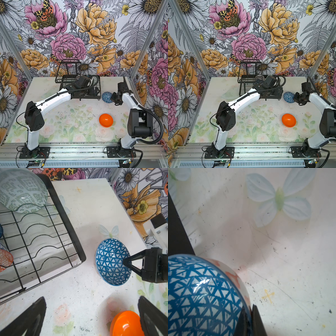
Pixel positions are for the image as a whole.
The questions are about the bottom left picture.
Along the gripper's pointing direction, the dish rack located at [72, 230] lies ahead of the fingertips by 205 mm.
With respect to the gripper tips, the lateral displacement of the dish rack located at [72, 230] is 53 mm left.
